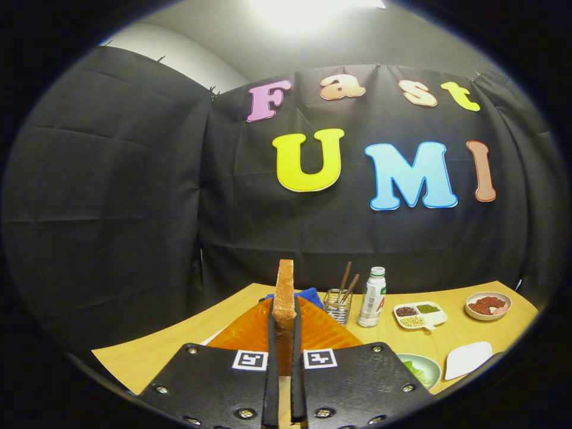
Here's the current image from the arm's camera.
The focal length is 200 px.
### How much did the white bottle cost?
Can't tell from the photo.

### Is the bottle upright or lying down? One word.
Upright

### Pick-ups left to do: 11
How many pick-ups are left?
There are 11 pick-ups left to do.

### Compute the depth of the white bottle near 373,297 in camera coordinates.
41.5 cm.

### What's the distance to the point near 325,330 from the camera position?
8.6 cm.

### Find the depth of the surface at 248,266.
86.8 cm.

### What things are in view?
Gripper, table, bottle, wire holder, dishes, colorful letters, black curtain.

